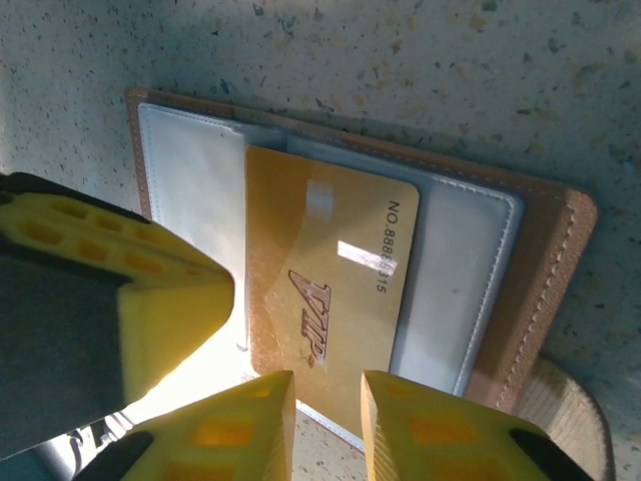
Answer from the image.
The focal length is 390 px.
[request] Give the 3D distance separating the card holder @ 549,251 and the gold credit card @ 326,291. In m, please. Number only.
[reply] 0.058
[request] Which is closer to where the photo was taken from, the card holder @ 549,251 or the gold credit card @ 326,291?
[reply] card holder
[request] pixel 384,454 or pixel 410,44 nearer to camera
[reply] pixel 384,454
